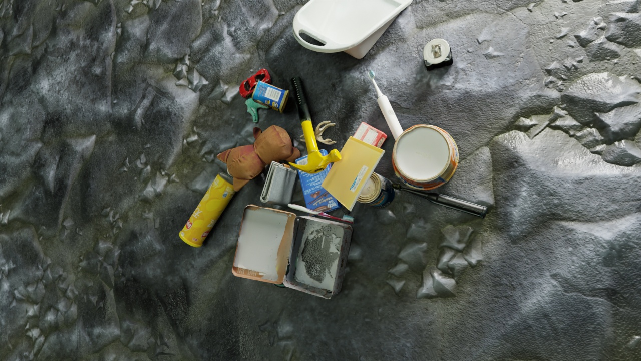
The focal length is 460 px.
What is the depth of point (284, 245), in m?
1.061
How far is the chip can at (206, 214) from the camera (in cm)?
128.7
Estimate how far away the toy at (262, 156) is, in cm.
121.7
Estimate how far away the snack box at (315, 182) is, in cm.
117.3
